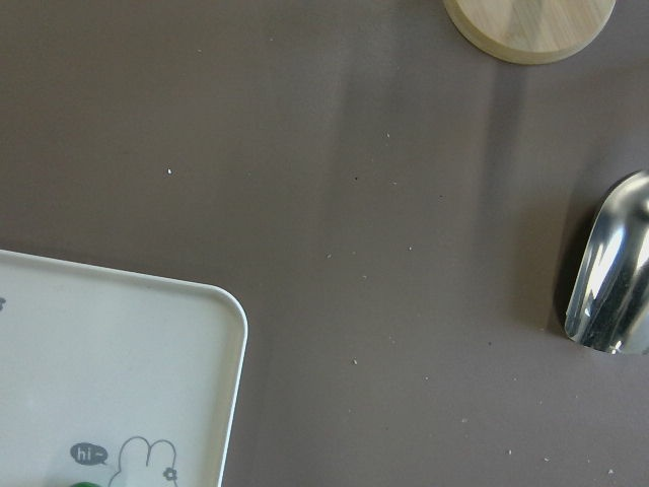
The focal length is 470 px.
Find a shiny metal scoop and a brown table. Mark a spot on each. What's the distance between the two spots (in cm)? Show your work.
Shiny metal scoop: at (614, 269), depth ≈ 35.6 cm
Brown table: at (356, 152), depth ≈ 38.0 cm
Gap across the image ≈ 21.5 cm
Depth gap = 38.0 − 35.6 = 2.4 cm
Straight-line distance = √(gap across the image² + depth gap²) = √(21.5² + 2.4²) = 21.6 cm
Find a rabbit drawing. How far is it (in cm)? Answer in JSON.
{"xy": [141, 459], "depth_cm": 35.5}
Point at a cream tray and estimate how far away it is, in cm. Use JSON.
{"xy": [123, 345], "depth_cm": 36.2}
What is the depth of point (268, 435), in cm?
36.1
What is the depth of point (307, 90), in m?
0.38
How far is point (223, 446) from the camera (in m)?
0.35
